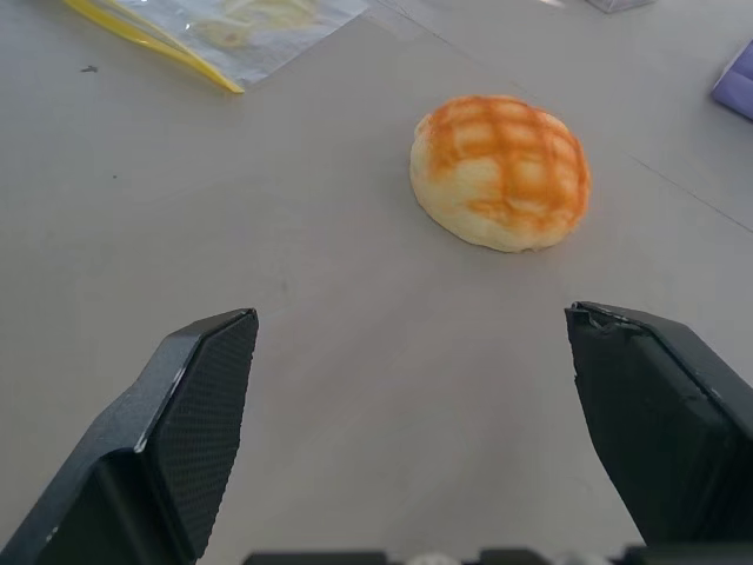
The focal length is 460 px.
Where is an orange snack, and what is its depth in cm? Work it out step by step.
Position in the image: (499, 172)
Opposite edges: (411, 150), (589, 195)
Span in pixels = sqrt((589 - 411)^2 + (195 - 150)^2) = 184 px
Physical span: about 9.4 cm
Depth = focal length * physical span / span in pixels = 460 * 9.4 / 184 = 23.5 cm
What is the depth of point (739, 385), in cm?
6.2
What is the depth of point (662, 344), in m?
0.071
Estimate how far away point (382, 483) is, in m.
0.147
